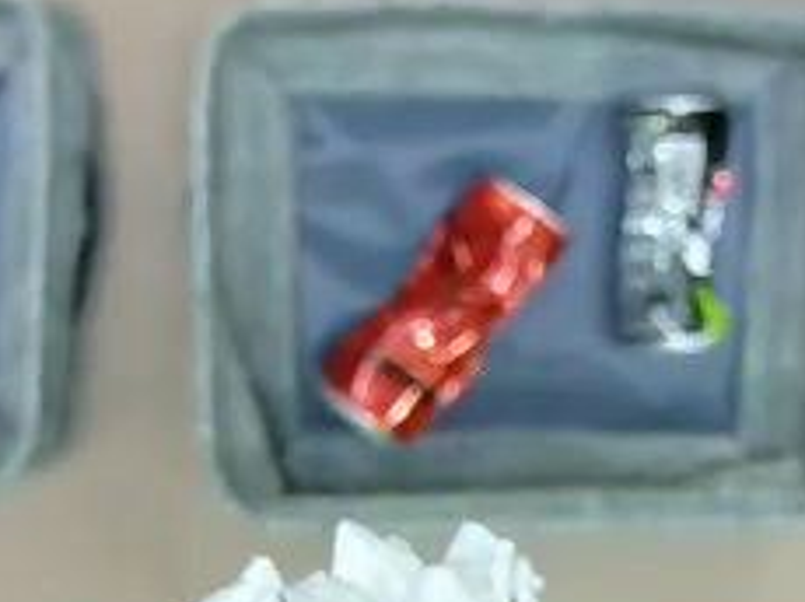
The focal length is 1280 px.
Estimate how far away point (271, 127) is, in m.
0.577
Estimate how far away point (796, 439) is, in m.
0.586
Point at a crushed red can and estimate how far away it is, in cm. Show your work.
Position in the image: (414, 355)
Opposite edges: (356, 420), (541, 200)
Size in pixels = sqrt((541 - 356)^2 + (420 - 200)^2) = 287 px
Real size ≈ 12.4 cm
Depth = focal length * real size / size in pixels = 1280 * 12.4 / 287 = 55.3 cm
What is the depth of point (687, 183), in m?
0.549
